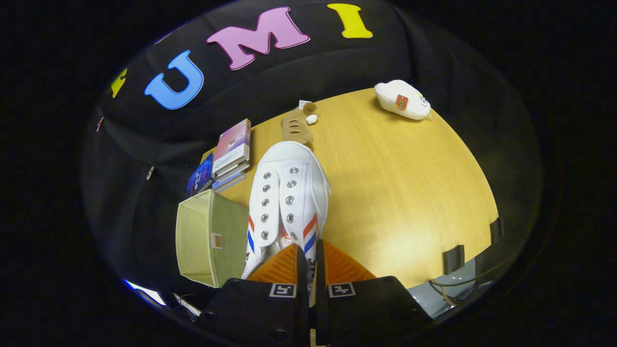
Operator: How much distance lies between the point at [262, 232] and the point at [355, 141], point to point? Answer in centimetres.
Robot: 41.4 centimetres
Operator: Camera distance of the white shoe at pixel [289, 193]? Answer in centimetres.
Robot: 13.8 centimetres
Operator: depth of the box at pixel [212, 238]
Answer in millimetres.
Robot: 264 millimetres
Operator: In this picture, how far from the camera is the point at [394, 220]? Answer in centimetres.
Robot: 31.3 centimetres
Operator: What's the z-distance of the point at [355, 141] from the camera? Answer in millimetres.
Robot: 456 millimetres
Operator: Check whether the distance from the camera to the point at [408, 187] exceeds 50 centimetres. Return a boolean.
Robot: false
